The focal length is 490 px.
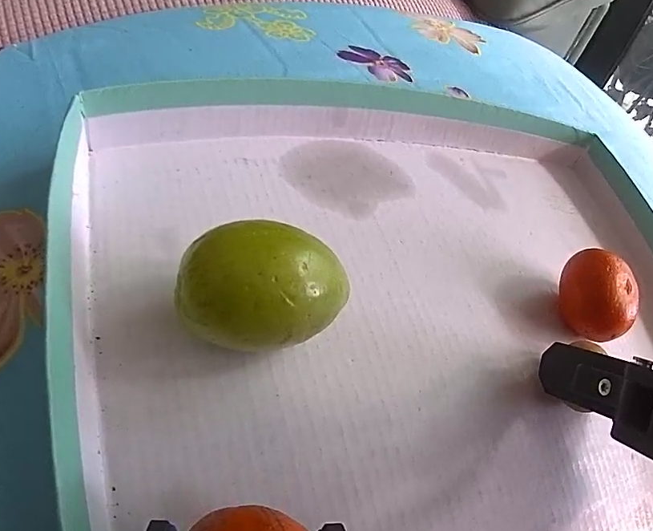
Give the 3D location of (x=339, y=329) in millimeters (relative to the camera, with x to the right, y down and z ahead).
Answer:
(4, 21, 166)

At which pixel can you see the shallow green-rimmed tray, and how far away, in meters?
[64, 291], 0.127 meters

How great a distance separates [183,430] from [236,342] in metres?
0.030

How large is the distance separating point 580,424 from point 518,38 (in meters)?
0.443

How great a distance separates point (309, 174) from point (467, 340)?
0.314 feet

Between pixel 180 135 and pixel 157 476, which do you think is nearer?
pixel 157 476

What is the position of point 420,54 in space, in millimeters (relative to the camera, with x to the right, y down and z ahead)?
(74, -161, 343)

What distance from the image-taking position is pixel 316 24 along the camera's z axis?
33.2cm

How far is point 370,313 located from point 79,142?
5.07 inches

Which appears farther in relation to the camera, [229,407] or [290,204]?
[290,204]

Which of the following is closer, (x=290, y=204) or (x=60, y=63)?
(x=290, y=204)

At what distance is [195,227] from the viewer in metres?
0.179

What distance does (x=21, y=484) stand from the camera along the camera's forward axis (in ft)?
0.353

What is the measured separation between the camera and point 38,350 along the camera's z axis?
13.6cm

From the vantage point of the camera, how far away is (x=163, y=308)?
0.506 ft

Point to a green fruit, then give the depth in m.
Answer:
(262, 295), 0.128 m

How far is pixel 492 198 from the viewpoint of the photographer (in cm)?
24.3

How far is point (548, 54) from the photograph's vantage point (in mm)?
466

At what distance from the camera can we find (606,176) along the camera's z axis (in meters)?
0.277
